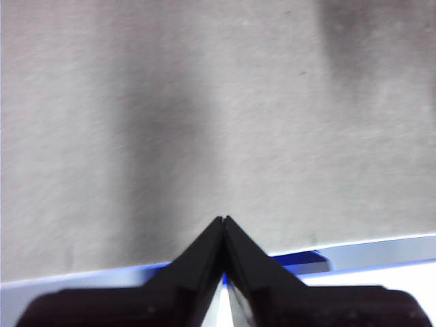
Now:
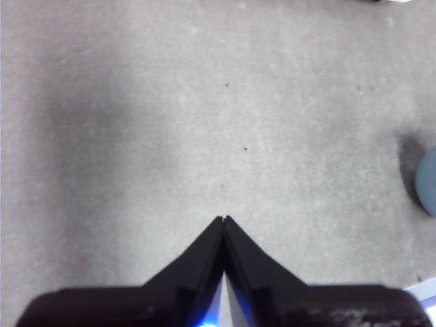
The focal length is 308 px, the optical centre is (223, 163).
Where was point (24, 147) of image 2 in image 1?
[109, 53]
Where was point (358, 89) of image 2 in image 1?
[426, 25]
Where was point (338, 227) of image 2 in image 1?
[395, 157]
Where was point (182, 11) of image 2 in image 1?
out of view
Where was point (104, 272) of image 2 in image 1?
[170, 164]
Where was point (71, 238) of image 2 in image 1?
[144, 131]
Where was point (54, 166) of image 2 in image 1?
[132, 71]
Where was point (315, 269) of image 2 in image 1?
[367, 193]
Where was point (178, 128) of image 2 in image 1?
[239, 48]
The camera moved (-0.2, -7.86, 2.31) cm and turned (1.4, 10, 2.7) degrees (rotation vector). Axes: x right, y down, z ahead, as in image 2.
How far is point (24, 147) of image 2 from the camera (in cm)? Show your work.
In image 1: (109, 53)
Lens distortion: small
Corrected for the turn = (109, 53) rotated by (-1.4, -10, -2.7) degrees = (39, 59)
Parallax in y = 59 - 147 = -88 px
Pixels from centre = 59 - 163 = -104 px
Depth = (focal length · move down - pixels from centre · move ahead) / parallax = (308 · (-7.86) - (-104) · 2.31) / (-88) = (-2420.88 - (-240.24)) / (-88) = -2180.64 / (-88) = 24.8 cm
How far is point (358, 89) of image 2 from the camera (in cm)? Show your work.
In image 1: (426, 25)
Lens distortion: small
Corrected for the turn = (426, 25) rotated by (-1.4, -10, -2.7) degrees = (349, 38)
Parallax in y = 38 - 89 = -51 px
Pixels from centre = 38 - 163 = -125 px
Depth = (focal length · move down - pixels from centre · move ahead) / parallax = (308 · (-7.86) - (-125) · 2.31) / (-51) = (-2420.88 - (-288.75)) / (-51) = -2132.13 / (-51) = 41.8 cm
